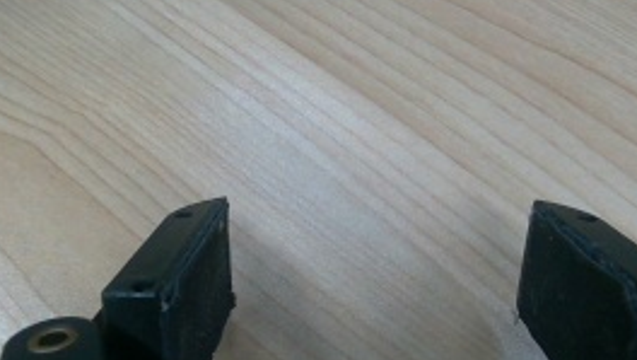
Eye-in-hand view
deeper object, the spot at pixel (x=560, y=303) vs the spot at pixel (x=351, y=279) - the spot at pixel (x=351, y=279)
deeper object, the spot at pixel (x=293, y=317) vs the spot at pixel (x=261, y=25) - the spot at pixel (x=261, y=25)
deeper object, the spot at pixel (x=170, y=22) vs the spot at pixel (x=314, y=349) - the spot at pixel (x=170, y=22)
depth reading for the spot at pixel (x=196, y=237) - 79 millimetres
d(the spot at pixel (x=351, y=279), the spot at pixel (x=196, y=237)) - 46 millimetres
